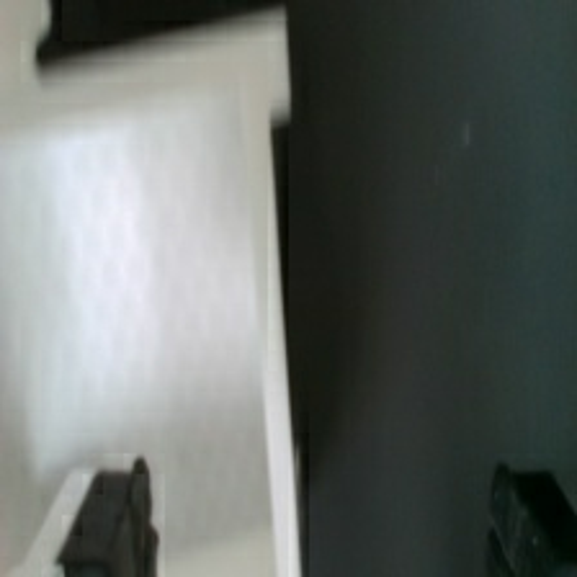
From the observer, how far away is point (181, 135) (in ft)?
0.363

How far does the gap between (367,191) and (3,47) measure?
0.099 metres

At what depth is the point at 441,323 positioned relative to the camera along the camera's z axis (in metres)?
0.130

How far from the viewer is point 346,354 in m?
0.128

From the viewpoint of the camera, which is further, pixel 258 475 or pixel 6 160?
pixel 258 475

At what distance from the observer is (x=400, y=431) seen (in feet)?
0.442

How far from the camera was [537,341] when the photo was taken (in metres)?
0.135

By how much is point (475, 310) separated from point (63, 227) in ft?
0.403

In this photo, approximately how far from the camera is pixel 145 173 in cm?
11.1

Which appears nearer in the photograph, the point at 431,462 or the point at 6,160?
the point at 6,160

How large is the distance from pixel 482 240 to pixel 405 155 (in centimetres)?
3.0

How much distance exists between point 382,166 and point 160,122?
0.206ft

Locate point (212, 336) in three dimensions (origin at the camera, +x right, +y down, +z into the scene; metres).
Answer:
(-0.024, 0.009, 0.120)

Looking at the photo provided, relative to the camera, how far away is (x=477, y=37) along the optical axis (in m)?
0.116

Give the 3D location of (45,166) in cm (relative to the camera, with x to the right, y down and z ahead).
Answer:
(-6.5, -1.8, 10.8)

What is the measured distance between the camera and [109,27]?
10.6 cm

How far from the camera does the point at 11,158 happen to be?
10.7 centimetres

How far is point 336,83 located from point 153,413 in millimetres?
76

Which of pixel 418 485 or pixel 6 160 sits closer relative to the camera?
pixel 6 160

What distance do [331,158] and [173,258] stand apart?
48mm

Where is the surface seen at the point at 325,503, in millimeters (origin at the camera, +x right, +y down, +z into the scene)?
(11, 41, 136)
